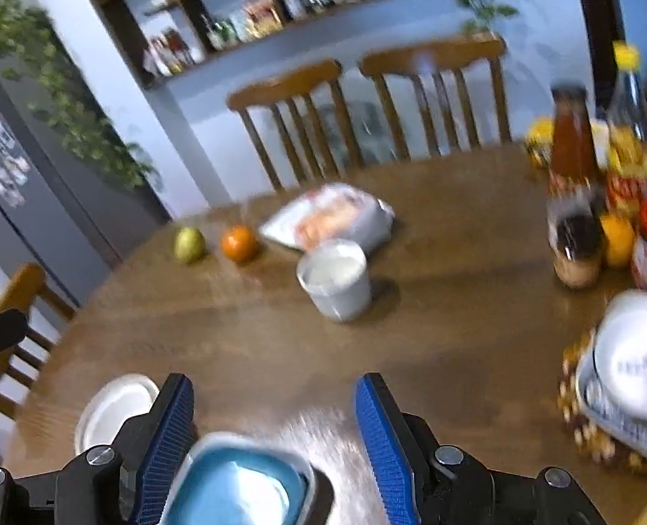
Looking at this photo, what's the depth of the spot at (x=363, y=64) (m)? Close to 1.03 meters.
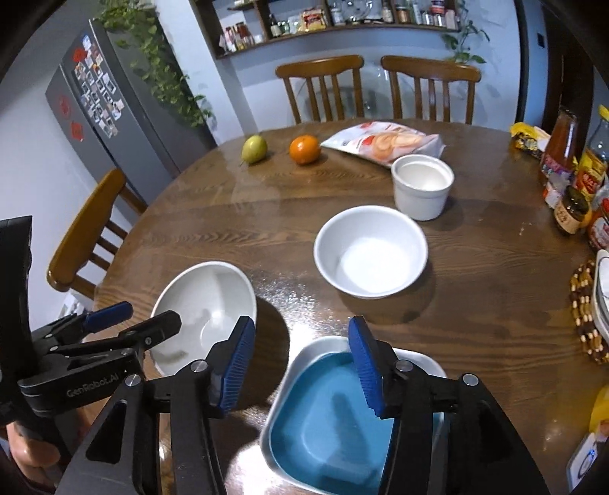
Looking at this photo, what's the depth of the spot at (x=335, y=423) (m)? Close to 0.17 meters.
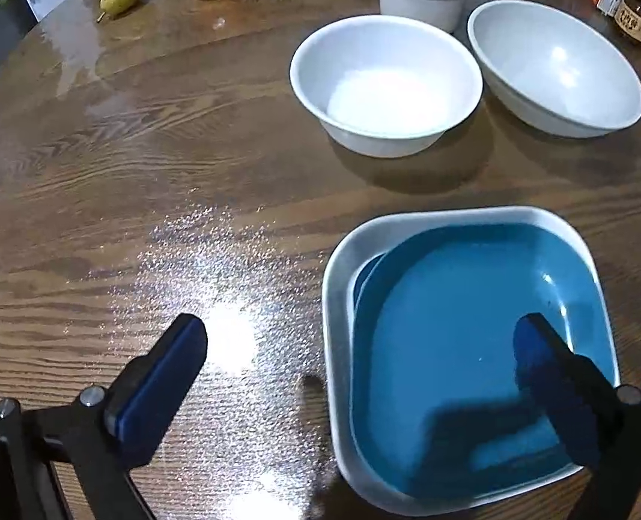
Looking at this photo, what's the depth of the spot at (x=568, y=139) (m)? Close to 0.22 meters.
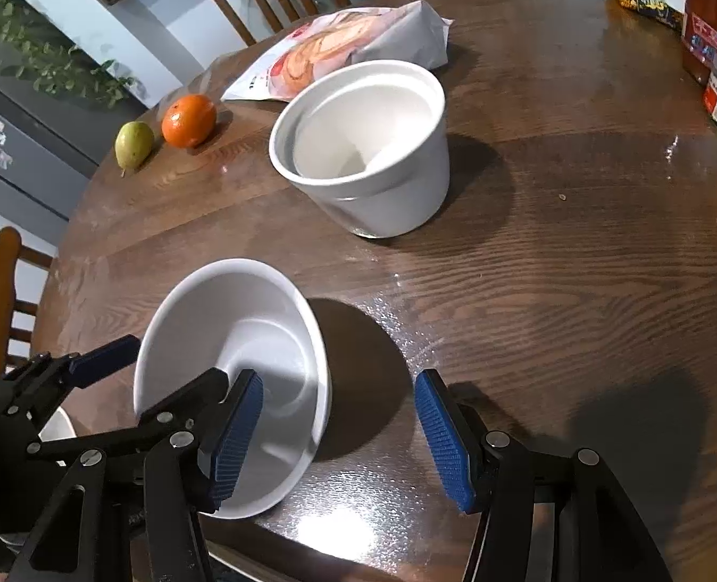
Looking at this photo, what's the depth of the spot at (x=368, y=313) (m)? Close to 0.16 meters.
